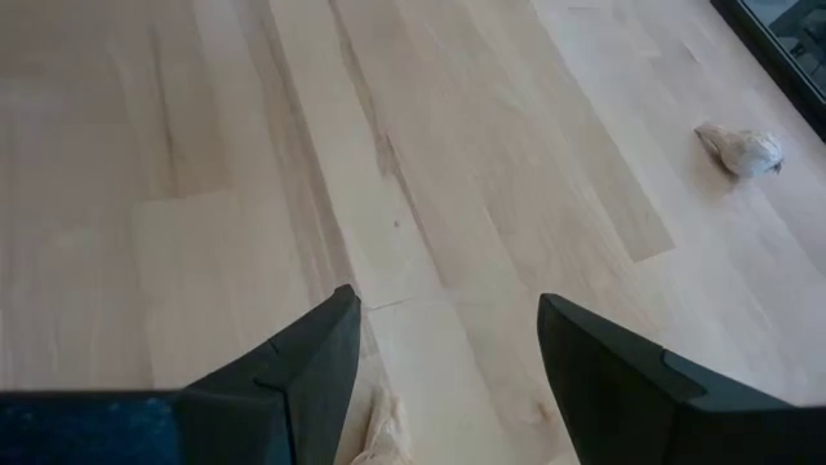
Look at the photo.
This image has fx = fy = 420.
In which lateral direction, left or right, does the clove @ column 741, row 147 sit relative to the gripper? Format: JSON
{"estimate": "right"}

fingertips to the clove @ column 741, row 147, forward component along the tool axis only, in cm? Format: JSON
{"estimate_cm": 25.1}

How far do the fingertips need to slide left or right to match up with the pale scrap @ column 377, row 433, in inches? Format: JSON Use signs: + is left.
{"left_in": 1.1}

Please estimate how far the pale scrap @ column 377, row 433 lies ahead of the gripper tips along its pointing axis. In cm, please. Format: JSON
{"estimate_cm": 4.7}

